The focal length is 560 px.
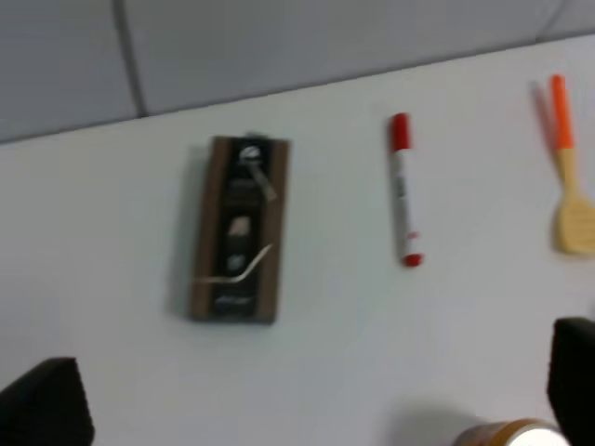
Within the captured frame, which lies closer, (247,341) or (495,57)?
(247,341)

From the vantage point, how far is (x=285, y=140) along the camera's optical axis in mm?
432

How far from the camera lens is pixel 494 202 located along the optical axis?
47.4 centimetres

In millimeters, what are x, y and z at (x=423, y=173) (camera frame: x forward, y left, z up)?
(476, -102, 45)

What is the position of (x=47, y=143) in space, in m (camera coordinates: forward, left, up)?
(0.443, 0.198, 0.065)

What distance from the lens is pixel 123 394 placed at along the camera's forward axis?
0.392 m

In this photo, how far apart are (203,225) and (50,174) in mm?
131

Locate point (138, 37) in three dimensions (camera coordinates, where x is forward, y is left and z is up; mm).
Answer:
(375, 109, 125)

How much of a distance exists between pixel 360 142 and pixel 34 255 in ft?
0.882

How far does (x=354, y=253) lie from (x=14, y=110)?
274 millimetres

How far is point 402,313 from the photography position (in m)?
0.432

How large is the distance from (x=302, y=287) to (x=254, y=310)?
2.11 inches

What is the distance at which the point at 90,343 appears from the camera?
400 millimetres

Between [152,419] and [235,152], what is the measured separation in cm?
19.7

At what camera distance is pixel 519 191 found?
48.0 cm

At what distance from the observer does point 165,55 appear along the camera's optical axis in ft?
1.305

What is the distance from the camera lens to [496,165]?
1.596 ft

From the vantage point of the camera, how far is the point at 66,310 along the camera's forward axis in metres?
0.405

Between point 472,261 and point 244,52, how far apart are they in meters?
0.241

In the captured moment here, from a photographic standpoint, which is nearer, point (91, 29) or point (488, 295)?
point (91, 29)
